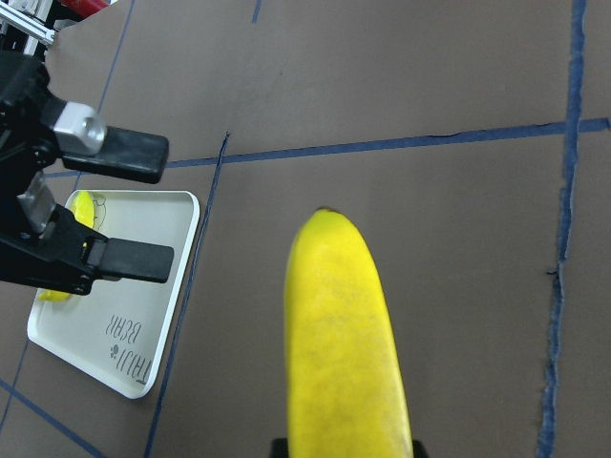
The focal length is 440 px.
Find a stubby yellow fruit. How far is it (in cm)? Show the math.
Pixel: (347, 396)
Edges: (286, 335), (392, 332)
Apparent size = sqrt((392 - 286)**2 + (335 - 332)**2) = 106 px
Physical size ~ 3.1 cm
Distance = focal length * physical size / apparent size = 440 * 3.1 / 106 = 12.9 cm
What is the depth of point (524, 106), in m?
0.36
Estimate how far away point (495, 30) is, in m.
0.39
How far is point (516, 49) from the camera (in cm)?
37.5
